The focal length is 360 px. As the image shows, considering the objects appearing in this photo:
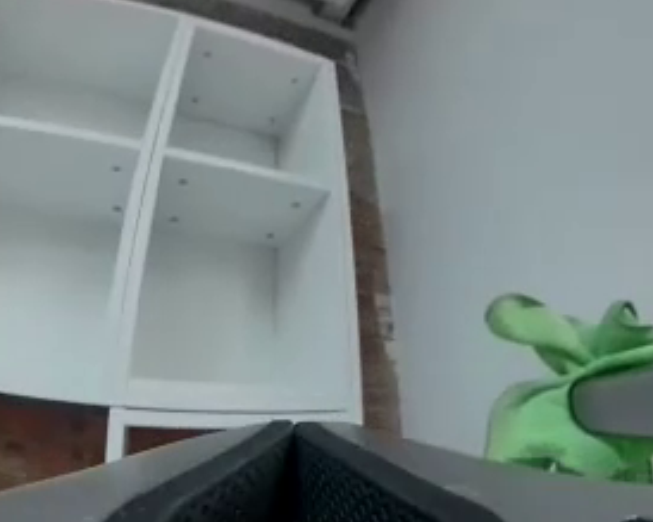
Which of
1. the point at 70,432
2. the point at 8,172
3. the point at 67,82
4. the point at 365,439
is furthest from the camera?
the point at 67,82

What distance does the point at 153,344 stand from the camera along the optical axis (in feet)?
1.880

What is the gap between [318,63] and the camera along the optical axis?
67.2 centimetres

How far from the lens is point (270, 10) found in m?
1.175

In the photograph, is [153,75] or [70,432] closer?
[70,432]

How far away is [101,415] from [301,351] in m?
0.382

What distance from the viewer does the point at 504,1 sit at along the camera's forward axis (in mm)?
711

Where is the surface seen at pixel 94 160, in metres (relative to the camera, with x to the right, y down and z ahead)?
(-0.328, -0.142, 0.437)

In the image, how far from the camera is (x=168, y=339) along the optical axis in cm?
58.8

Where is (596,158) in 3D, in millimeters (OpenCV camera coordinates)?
(466, -168, 538)

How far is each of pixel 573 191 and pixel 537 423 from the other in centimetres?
55.3

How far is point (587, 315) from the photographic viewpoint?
52.9cm

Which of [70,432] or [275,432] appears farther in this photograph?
[70,432]

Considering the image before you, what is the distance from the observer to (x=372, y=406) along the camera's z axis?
82.3 cm

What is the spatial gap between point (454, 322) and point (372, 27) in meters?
1.105

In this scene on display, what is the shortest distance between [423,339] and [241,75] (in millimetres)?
715

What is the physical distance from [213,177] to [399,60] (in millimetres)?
856

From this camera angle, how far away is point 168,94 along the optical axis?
0.479m

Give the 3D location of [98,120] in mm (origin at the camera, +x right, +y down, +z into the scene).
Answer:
(-479, -301, 642)

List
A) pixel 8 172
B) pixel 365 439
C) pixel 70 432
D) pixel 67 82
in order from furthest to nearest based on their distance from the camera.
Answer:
pixel 67 82 → pixel 70 432 → pixel 8 172 → pixel 365 439

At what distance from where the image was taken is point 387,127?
107.4 centimetres

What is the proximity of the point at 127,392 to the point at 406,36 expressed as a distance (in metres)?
1.200

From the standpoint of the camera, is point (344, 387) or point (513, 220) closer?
point (344, 387)
